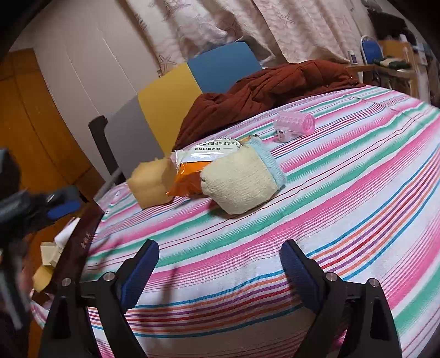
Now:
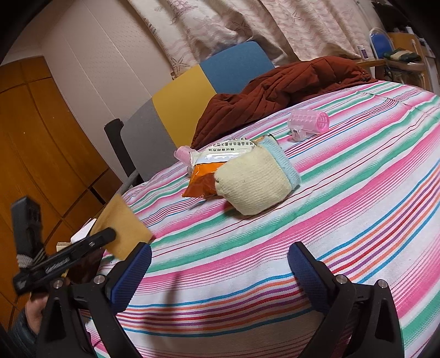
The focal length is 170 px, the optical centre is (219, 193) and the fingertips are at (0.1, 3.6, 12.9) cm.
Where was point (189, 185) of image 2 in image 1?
[174, 184]
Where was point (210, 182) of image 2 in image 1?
[196, 181]
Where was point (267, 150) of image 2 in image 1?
[254, 150]
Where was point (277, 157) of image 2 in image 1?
[264, 157]
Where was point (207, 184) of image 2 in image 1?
[193, 184]
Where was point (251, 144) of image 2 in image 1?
[237, 144]
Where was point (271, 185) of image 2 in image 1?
[257, 184]
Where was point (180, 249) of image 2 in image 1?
[165, 249]
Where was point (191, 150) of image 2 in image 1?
[176, 149]
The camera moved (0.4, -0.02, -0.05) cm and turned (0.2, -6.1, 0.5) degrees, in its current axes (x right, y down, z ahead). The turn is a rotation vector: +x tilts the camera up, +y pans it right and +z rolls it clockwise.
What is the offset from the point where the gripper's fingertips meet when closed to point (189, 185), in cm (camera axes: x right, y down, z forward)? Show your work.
Match in image 1: (174, 184)
Lens distortion: small
Without the rotation = (174, 184) rotated by (-0.2, 6.1, -0.5) degrees = (193, 185)
Disparity in x = 193 − 189 = 4 px, too small to triangulate
Depth ≈ 20.6 cm
Right of the camera = (x − centre x) × depth / focal length = (189 − 219) × 20.6 / 170 = -3.6 cm
Down from the camera = (y − centre y) × depth / focal length = (185 − 193) × 20.6 / 170 = -1.0 cm
From the fingertips = (right, down, depth) − fingertips = (-3.6, -1.0, 20.6) − (0.1, 3.6, 12.9) = (-3.7, -4.6, 7.7) cm
Between the fingers? no
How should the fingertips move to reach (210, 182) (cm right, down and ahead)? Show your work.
Match in image 1: (196, 181)
Lens distortion: small
Without the rotation = (196, 181) rotated by (-0.2, 6.1, -0.5) degrees = (214, 182)
Disparity in x = 214 − 210 = 4 px, too small to triangulate
Depth ≈ 20.4 cm
Right of the camera = (x − centre x) × depth / focal length = (210 − 219) × 20.4 / 170 = -1.1 cm
Down from the camera = (y − centre y) × depth / focal length = (182 − 193) × 20.4 / 170 = -1.3 cm
From the fingertips = (right, down, depth) − fingertips = (-1.1, -1.3, 20.4) − (0.1, 3.6, 12.9) = (-1.2, -4.9, 7.5) cm
Between the fingers? no
